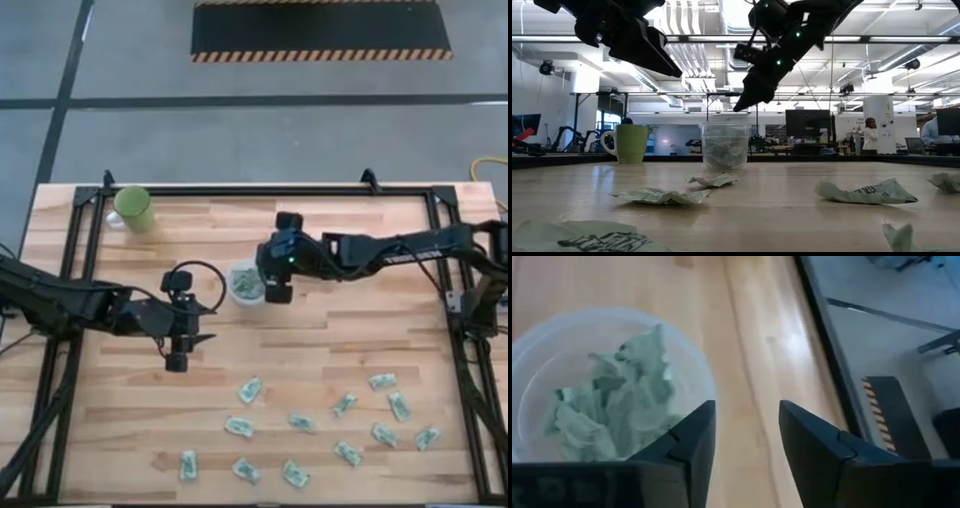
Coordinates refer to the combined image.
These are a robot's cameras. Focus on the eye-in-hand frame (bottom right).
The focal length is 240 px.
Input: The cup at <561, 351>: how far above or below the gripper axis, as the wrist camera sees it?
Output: Around 0.02m up, I think.
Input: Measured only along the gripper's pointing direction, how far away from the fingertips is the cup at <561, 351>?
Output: Roughly 0.03m ahead of the tips.
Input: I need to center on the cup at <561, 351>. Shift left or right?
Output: The answer is left.
